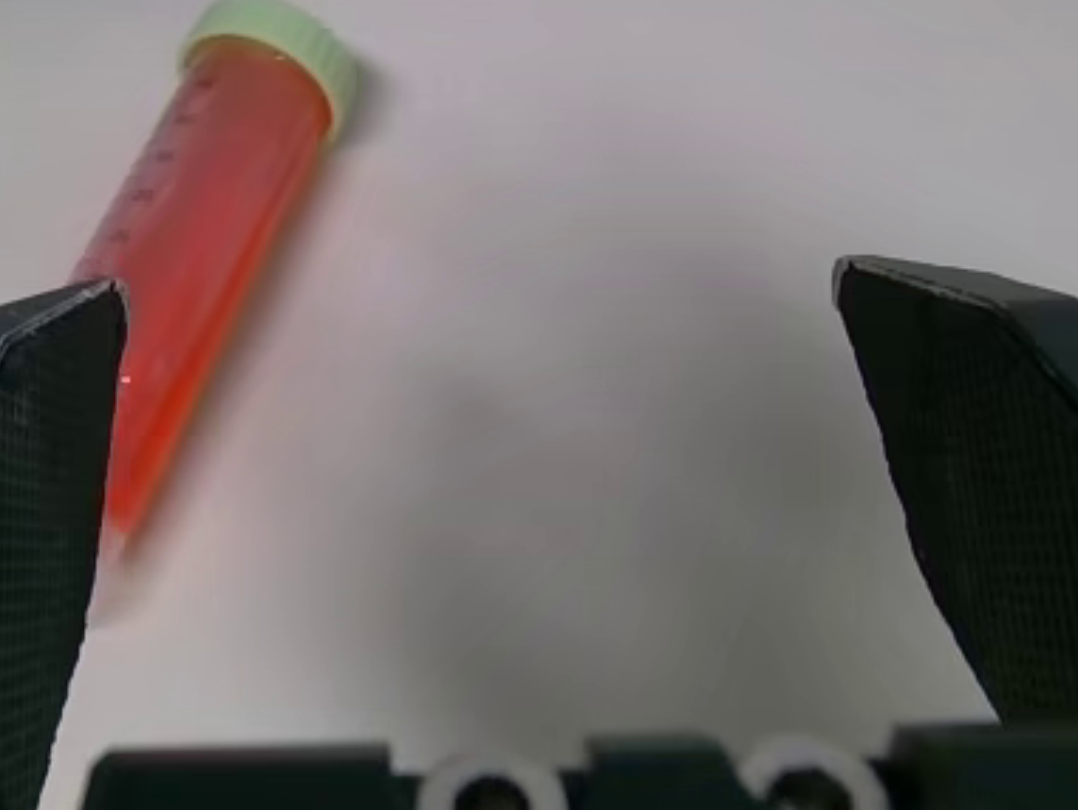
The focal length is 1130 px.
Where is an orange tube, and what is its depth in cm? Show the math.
Location: (222, 174)
Edge pixels: (100, 225), (244, 297)
Apparent size = √((244 − 100)² + (297 − 225)²) = 161 px
Actual size ≈ 2.8 cm
Depth = focal length × actual size ÷ apparent size = 1130 × 2.8 ÷ 161 = 19.7 cm
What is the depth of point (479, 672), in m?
0.17
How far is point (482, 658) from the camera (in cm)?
17.0
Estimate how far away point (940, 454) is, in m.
0.09
